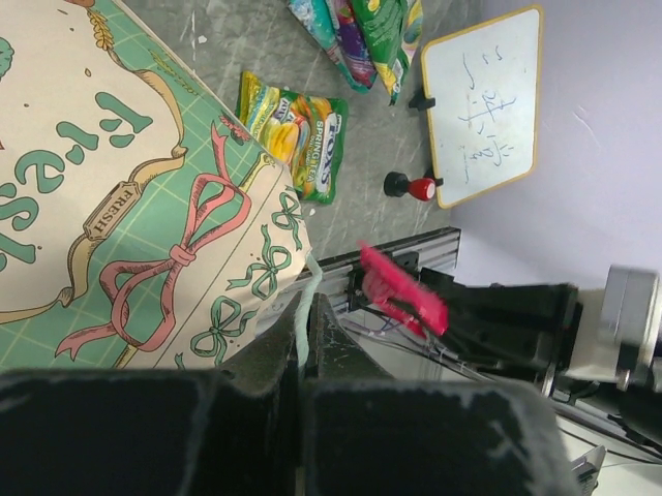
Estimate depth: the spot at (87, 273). 14.4 centimeters
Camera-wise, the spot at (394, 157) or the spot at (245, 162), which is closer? the spot at (245, 162)
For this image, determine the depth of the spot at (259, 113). 41.5 centimeters
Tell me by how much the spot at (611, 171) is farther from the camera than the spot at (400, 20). 26.3 centimeters
